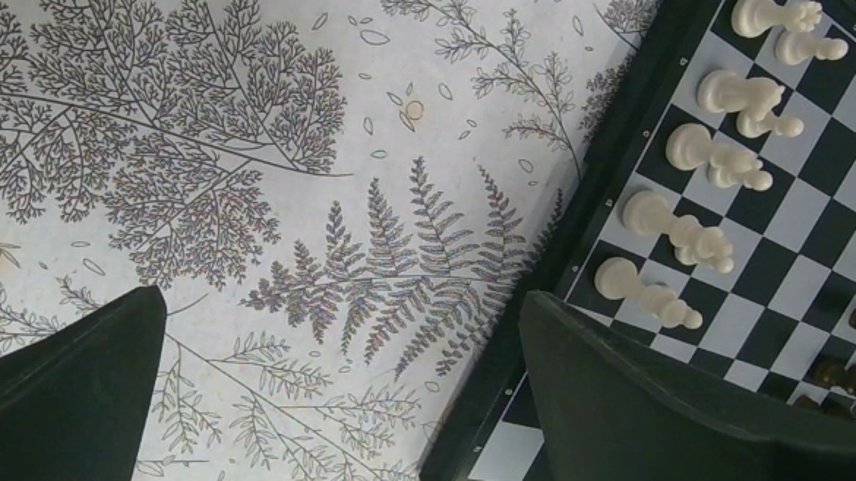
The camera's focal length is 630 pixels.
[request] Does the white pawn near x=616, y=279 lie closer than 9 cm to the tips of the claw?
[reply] No.
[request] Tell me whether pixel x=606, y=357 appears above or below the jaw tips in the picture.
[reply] Below.
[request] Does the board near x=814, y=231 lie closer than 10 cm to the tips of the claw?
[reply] No.
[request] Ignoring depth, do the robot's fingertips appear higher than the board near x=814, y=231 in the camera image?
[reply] No.
